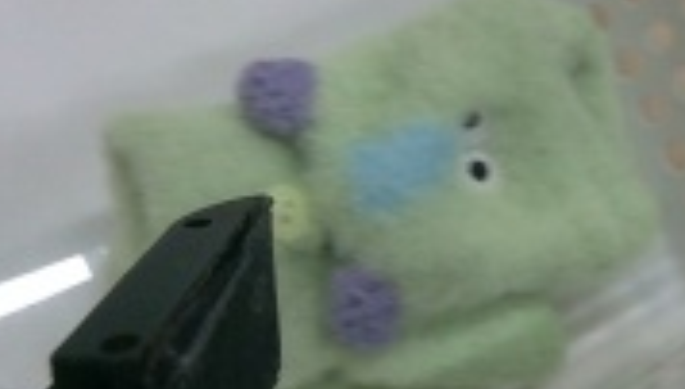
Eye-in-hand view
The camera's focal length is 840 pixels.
- Does the point at <459, 67> fall at a range of less than 0.096 metres from the camera?
- no
- How far is the point at <559, 252> from me, looking through this camera? Tell me briefly.
- Its depth is about 0.171 metres.
- How far is the point at <136, 256> from the point at <490, 125>? Tell me briefly.
- Somewhere around 0.075 metres.
- What's the depth to the point at <136, 256>? Tell me briefly.
- It's roughly 0.162 metres from the lens.
- How far is the point at <621, 159> from where the picture was taken? Tell me briefly.
- The camera is 0.183 metres from the point at <621, 159>.
- Calculate the distance from the point at <621, 159> to the point at <382, 298>. Tell me briefly.
- Around 0.067 metres, point to point.
- distance camera the point at <490, 125>
Tell me briefly.
- Around 0.175 metres.
